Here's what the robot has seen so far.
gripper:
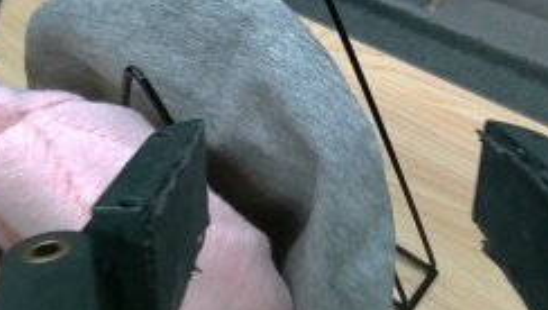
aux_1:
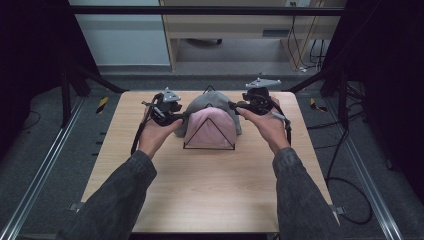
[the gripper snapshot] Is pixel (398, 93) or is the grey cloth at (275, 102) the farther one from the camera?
Pixel (398, 93)
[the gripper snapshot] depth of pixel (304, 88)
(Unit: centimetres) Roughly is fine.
13 centimetres
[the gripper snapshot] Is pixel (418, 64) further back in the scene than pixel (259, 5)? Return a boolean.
True
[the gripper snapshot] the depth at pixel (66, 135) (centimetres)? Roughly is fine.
13 centimetres
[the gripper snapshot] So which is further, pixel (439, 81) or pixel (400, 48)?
Pixel (400, 48)
